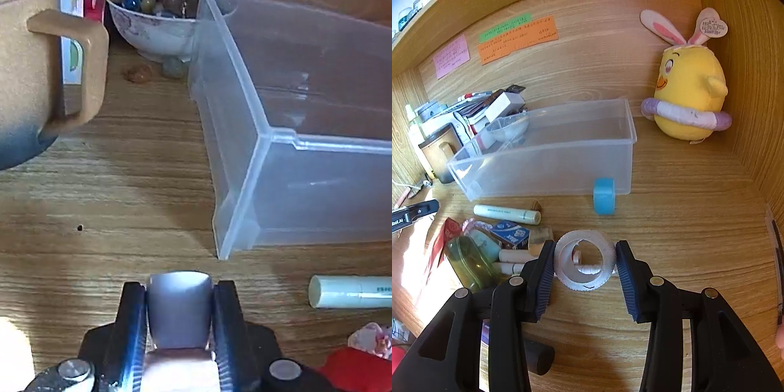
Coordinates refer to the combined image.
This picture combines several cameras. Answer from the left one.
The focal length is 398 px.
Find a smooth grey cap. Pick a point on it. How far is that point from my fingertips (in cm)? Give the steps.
Where the fingertips would meet: pixel (179, 297), depth ≈ 13.1 cm
Smooth grey cap: pixel (179, 307), depth ≈ 10.9 cm
Forward = object depth − fingertip depth = 10.9 − 13.1 = -2.2 cm
Right of the fingertips ≈ 0.0 cm
Down from the fingertips ≈ -0.3 cm
Straight-line distance = √(forward² + right² + down²) = √((-2.2)² + 0.0² + (-0.3)²) = 2.2 cm
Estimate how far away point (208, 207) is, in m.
0.214
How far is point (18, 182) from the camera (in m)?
0.210
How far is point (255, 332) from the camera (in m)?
0.090
